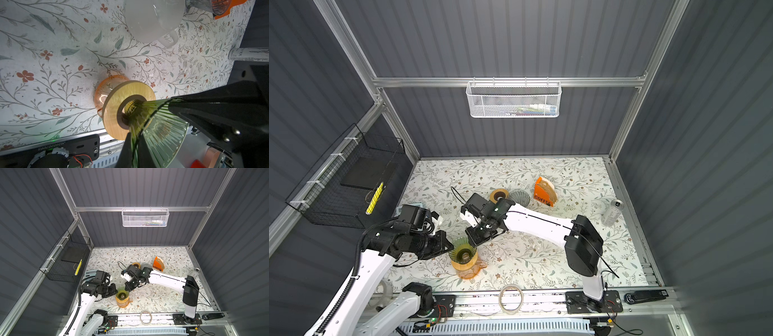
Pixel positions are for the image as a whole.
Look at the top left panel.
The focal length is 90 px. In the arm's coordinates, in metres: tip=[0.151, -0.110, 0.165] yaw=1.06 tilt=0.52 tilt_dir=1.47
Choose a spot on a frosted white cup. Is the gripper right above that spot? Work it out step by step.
Frosted white cup: pixel (153, 20)
Where the gripper would land: (115, 110)
Error right in the image: about 0.076 m
Error up in the image: about 0.128 m
Image right, in the arm's axes = (cos(yaw), sin(yaw)) = (cos(1.06), sin(1.06)) = (0.489, 0.872)
Image up, in the arm's axes = (-sin(yaw), cos(yaw)) = (-0.872, 0.489)
Move = error right * image right + error up * image up = 0.076 * (0.489, 0.872) + 0.128 * (-0.872, 0.489) = (-0.074, 0.129) m
New position = tip + move = (0.151, -0.110) + (-0.074, 0.129) = (0.077, 0.019) m
Length of the move = sqrt((-0.074)^2 + 0.129^2) = 0.149 m
Lined up (within 0.02 m)? 0.149 >= 0.02, so no
